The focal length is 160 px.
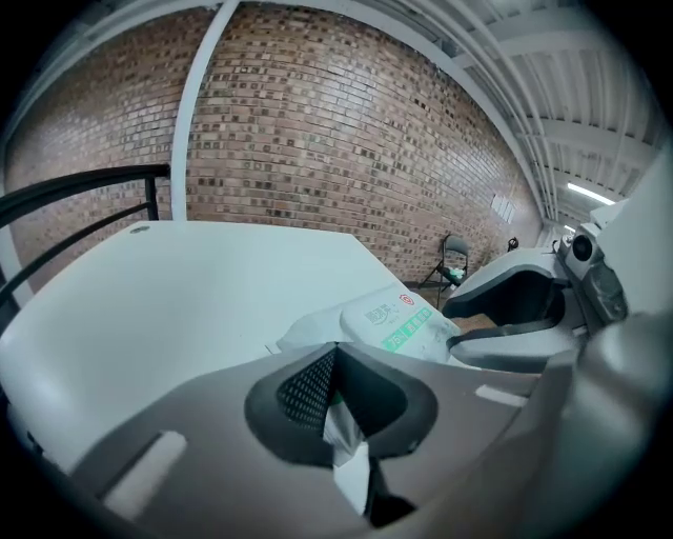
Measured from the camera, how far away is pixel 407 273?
5.690ft

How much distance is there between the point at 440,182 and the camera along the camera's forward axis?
50.05 inches

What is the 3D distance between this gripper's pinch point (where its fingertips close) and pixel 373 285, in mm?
218

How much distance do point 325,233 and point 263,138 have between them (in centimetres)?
83.9

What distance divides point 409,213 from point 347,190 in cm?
64.2

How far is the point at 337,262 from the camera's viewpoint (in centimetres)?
37.1

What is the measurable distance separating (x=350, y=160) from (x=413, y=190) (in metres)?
0.63

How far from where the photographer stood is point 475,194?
4.803 feet

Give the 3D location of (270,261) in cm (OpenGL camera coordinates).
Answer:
(-13.5, 0.8, -31.0)

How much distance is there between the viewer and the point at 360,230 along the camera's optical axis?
130.2 centimetres

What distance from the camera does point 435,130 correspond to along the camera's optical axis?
39.31 inches

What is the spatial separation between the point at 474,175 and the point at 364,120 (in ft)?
4.79

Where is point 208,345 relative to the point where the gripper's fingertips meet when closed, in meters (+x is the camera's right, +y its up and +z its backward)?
(-0.145, -0.032, -0.022)

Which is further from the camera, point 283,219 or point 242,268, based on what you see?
point 283,219

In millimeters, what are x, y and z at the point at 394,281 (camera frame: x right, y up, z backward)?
(131, -36, -346)

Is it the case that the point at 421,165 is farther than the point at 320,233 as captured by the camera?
Yes

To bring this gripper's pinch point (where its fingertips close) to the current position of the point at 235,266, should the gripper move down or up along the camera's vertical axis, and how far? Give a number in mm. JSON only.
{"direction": "up", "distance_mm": 51}

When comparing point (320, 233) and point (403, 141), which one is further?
point (403, 141)

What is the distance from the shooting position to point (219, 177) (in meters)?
0.81

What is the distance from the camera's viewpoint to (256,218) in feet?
3.35

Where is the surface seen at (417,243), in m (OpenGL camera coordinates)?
(0.856, 0.231, -1.562)

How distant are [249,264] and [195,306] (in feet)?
0.43

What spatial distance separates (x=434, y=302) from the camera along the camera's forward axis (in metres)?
1.69

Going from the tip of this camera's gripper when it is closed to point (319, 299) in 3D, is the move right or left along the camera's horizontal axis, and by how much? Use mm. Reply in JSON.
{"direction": "left", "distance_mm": 36}

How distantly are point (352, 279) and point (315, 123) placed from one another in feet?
3.55

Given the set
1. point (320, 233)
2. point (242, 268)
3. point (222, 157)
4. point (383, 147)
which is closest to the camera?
point (242, 268)

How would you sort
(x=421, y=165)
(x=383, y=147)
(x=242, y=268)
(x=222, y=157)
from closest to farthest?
(x=242, y=268), (x=222, y=157), (x=383, y=147), (x=421, y=165)
